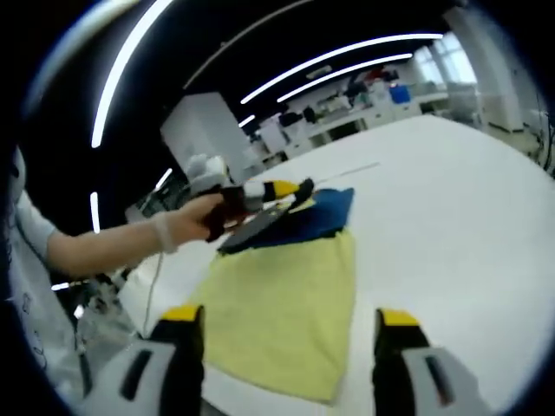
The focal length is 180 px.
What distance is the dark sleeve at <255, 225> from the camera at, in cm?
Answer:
~49.5 centimetres.
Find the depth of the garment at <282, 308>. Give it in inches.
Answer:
~8.8 inches.
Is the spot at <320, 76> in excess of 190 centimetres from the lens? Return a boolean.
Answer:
True
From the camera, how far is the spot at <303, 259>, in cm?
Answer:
~28.5 centimetres.
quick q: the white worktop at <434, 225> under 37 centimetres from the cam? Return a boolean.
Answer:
True
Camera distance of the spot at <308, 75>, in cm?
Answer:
~453.8 centimetres.
